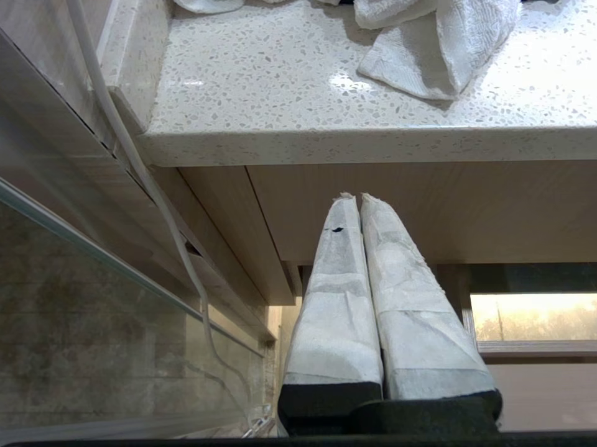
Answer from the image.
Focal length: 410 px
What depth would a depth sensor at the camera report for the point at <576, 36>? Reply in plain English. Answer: About 27.6 cm from the camera.
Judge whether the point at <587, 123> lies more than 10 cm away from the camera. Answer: yes
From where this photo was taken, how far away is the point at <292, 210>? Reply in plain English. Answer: I'd say 42.1 cm.
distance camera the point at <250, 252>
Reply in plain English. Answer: Roughly 54.1 cm.
